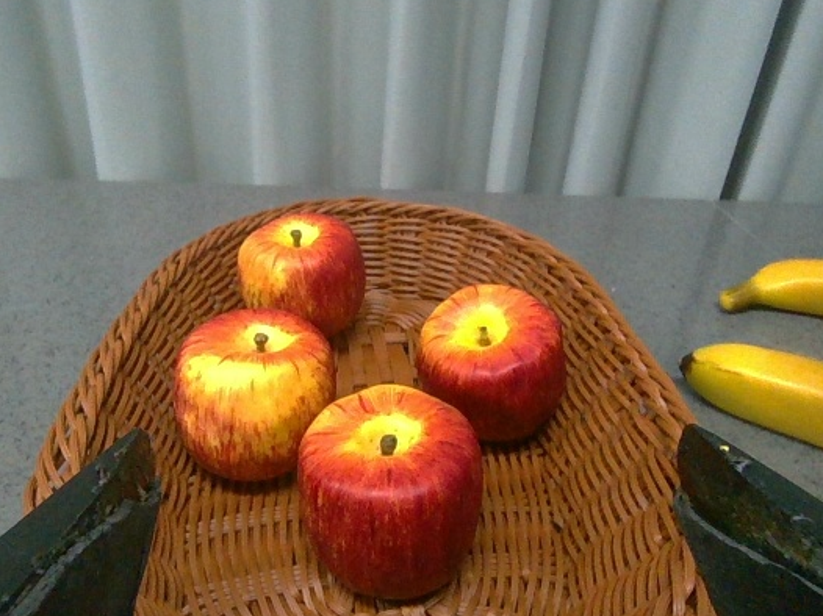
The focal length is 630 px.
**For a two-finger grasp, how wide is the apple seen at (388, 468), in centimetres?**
roughly 6.2 centimetres

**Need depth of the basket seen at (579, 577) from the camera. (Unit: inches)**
roughly 9.0 inches

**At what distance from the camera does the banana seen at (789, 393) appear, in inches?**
roughly 12.3 inches

